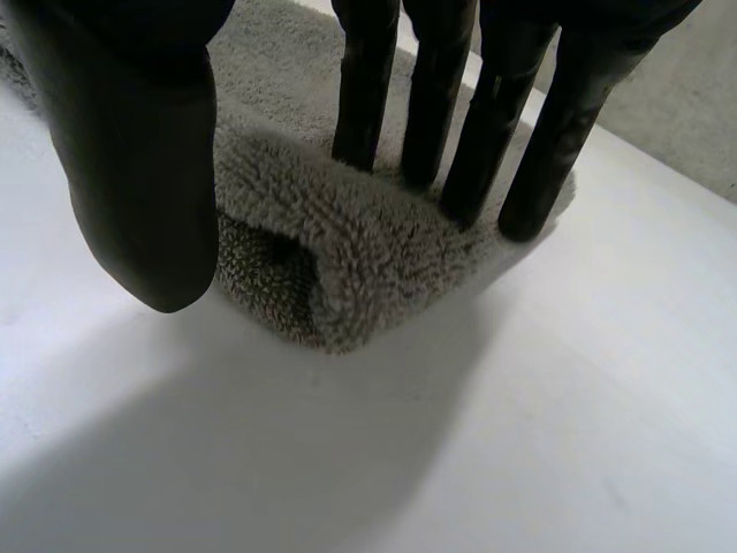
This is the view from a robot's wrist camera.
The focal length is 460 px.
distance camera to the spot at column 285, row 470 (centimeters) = 11
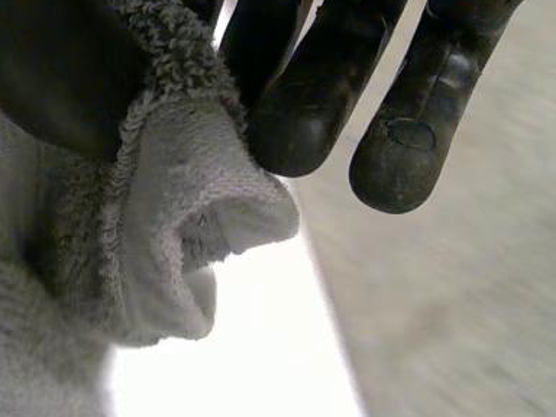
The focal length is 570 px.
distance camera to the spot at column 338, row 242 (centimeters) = 71
